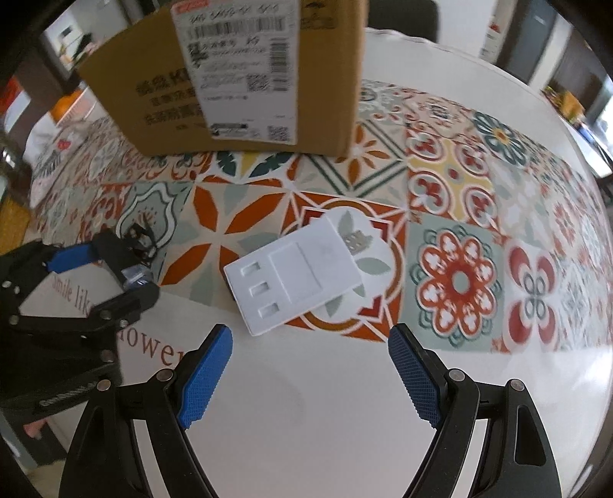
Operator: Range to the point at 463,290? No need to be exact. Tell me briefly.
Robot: Seen from the camera, the point at 463,290 lies at a depth of 145 mm.
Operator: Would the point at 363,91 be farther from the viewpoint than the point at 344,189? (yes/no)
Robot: yes
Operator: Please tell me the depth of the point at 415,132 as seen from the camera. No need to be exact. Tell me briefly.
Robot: The camera sees the point at 415,132 at a depth of 190 mm.
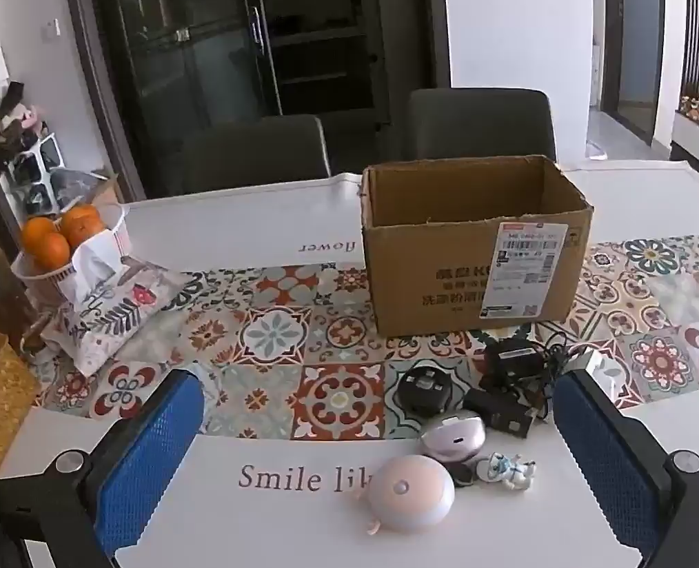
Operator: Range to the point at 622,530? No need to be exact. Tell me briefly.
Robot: Seen from the camera, the point at 622,530 lies at a depth of 64 mm.
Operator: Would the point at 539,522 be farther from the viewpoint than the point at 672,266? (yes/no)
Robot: no
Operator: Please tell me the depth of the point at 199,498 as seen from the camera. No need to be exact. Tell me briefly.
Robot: The camera sees the point at 199,498 at a depth of 360 mm.
